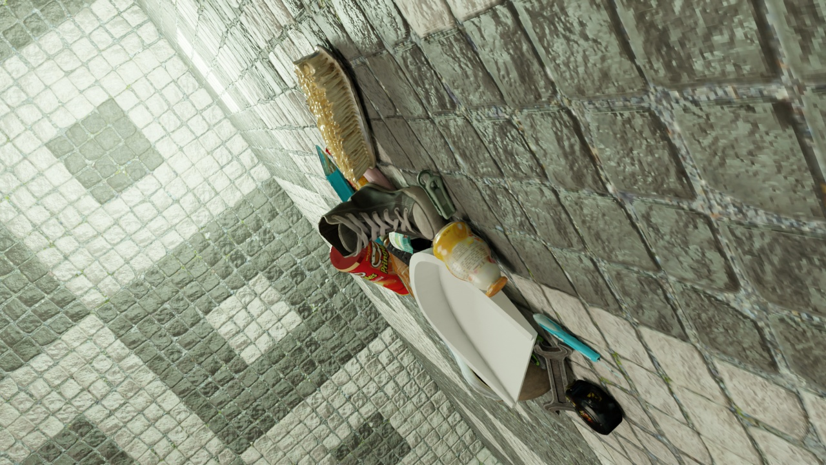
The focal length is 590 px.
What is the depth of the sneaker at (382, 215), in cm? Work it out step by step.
Opposite edges: (318, 231), (436, 208)
True size across the line of sight ≈ 18.7 cm
Apparent size = sqrt((436 - 318)^2 + (231 - 208)^2) = 120 px
Distance from the camera = focal length * true size / apparent size = 590 * 18.7 / 120 = 91.9 cm
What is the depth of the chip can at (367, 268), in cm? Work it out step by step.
Opposite edges: (330, 248), (409, 278)
True size across the line of sight ≈ 17.5 cm
Apparent size = sqrt((409 - 330)^2 + (278 - 248)^2) = 85 px
Distance from the camera = focal length * true size / apparent size = 590 * 17.5 / 85 = 121.5 cm
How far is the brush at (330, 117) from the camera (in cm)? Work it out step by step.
Opposite edges: (302, 57), (359, 186)
True size across the line of sight ≈ 21.0 cm
Apparent size = sqrt((359 - 302)^2 + (186 - 57)^2) = 141 px
Distance from the camera = focal length * true size / apparent size = 590 * 21.0 / 141 = 87.9 cm
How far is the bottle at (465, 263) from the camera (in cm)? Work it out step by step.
Opposite edges: (440, 229), (501, 290)
True size across the line of sight ≈ 11.5 cm
Apparent size = sqrt((501 - 440)^2 + (290 - 229)^2) = 86 px
Distance from the camera = focal length * true size / apparent size = 590 * 11.5 / 86 = 78.9 cm
